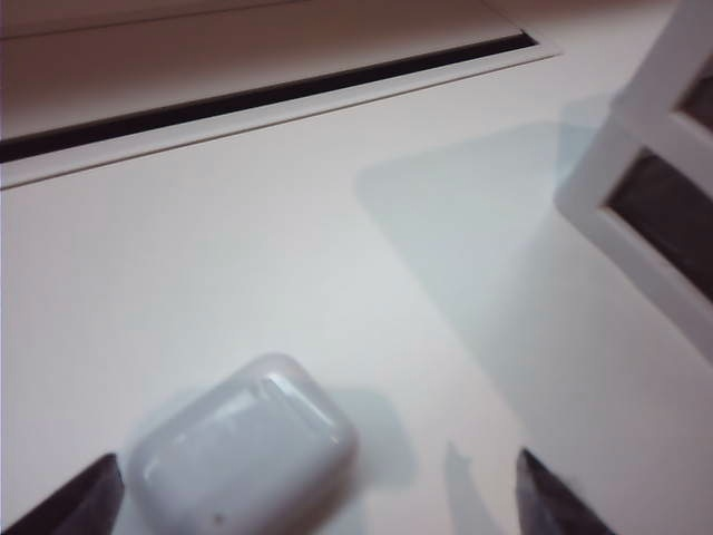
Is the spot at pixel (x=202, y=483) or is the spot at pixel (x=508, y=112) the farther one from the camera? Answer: spot at pixel (x=508, y=112)
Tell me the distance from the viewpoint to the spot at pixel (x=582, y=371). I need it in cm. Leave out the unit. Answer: 18.4
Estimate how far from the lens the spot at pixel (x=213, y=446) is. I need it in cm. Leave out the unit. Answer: 12.7
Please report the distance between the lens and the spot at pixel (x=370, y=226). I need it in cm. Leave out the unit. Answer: 20.9
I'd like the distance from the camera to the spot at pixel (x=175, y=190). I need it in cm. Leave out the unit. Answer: 20.3
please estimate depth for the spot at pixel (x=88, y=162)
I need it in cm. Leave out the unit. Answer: 20.4
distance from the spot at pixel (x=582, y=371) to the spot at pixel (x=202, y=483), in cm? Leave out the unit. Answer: 13.4
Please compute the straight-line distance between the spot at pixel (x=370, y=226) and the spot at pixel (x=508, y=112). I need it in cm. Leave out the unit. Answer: 12.7
